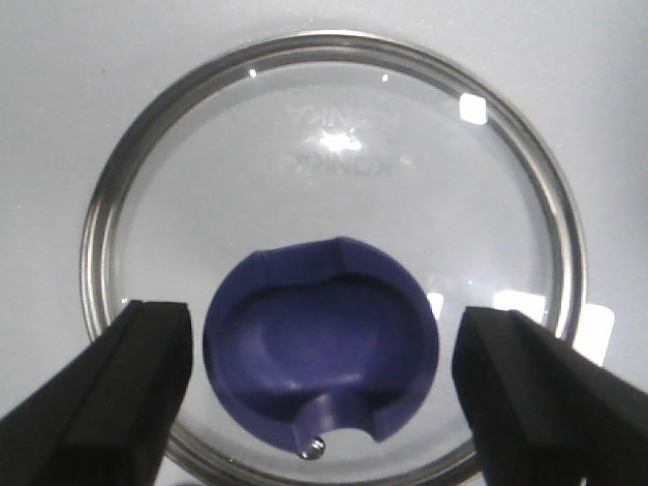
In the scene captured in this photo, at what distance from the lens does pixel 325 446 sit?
0.659 ft

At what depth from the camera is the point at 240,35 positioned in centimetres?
17.3

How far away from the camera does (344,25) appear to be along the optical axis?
17.0 cm

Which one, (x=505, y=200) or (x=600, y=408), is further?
(x=505, y=200)

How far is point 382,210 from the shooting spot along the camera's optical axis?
18.4 cm

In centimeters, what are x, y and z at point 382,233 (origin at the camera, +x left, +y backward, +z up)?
(-2.2, -18.6, 0.4)

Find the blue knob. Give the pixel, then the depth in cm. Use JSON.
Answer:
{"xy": [321, 343], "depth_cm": 14.1}

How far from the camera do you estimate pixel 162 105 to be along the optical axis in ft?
0.590

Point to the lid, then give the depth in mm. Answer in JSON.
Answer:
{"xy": [334, 266], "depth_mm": 134}

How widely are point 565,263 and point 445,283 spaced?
0.139 ft

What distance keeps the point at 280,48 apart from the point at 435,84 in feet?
0.179

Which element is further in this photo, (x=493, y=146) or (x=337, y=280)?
(x=493, y=146)

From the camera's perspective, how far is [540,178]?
0.177 metres

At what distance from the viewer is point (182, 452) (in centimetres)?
20.0

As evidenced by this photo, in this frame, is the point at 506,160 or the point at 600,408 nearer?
the point at 600,408

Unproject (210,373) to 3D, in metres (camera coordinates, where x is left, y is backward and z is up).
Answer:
(0.030, -0.136, -0.035)

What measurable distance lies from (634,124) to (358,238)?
102 mm

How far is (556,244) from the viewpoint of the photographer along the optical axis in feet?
0.598

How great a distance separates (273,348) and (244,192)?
6.7 cm
